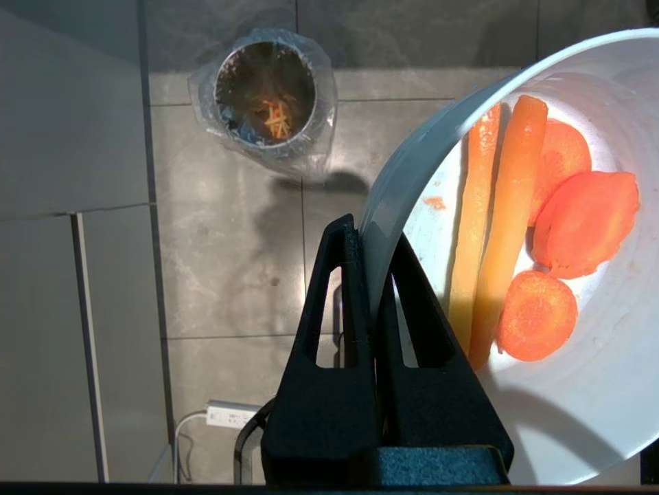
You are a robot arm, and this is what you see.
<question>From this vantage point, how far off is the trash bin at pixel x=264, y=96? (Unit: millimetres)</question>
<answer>948 millimetres</answer>
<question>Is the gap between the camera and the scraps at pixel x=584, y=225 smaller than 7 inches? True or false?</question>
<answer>true</answer>
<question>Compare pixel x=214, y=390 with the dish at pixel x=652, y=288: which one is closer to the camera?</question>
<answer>the dish at pixel x=652, y=288</answer>
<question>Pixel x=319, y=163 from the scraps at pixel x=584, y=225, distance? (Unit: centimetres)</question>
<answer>74.0 centimetres</answer>
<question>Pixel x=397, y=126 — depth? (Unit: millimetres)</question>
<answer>1119 millimetres</answer>
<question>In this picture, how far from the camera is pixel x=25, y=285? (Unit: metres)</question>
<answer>0.564 metres</answer>
